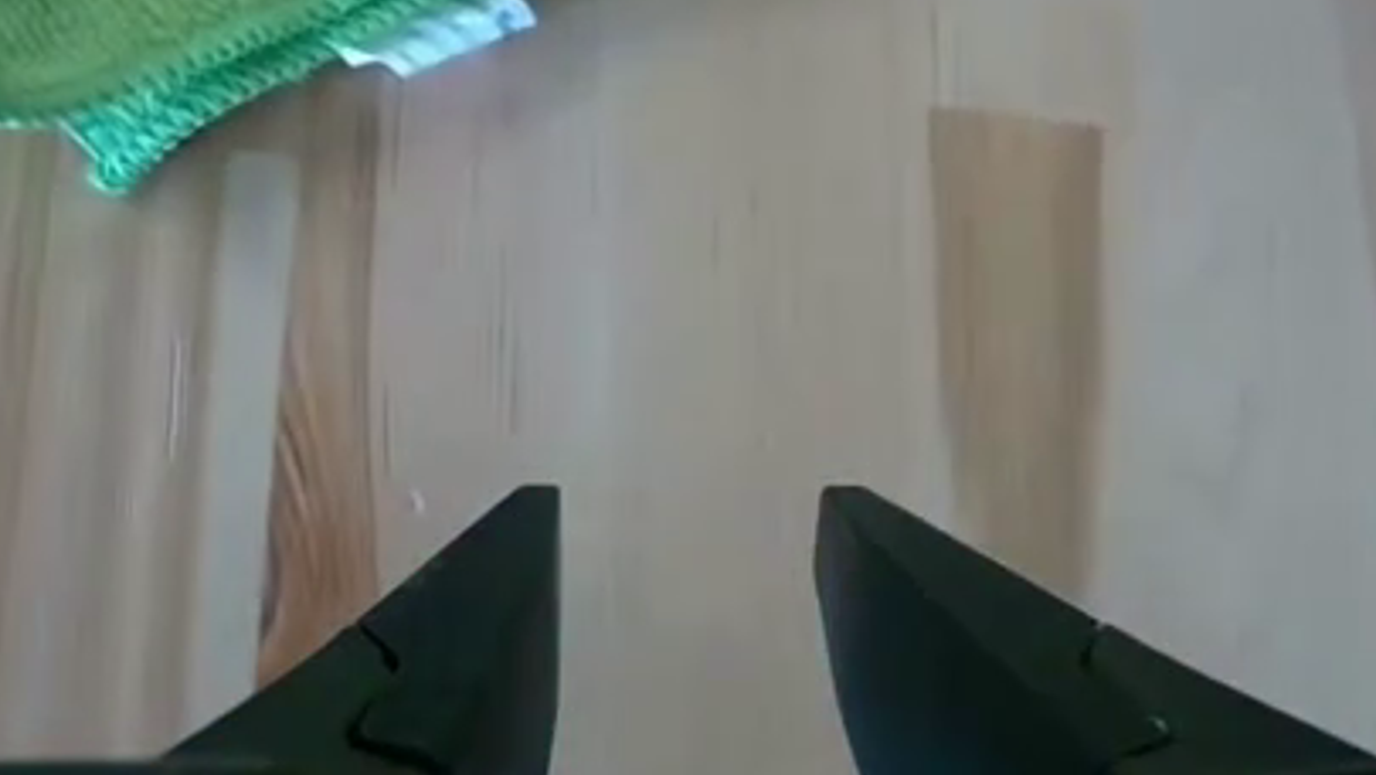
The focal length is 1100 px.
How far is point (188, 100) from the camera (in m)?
0.14
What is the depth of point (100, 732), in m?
0.13
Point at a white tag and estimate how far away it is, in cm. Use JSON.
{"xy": [429, 35], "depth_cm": 14.9}
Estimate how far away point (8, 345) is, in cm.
13.5
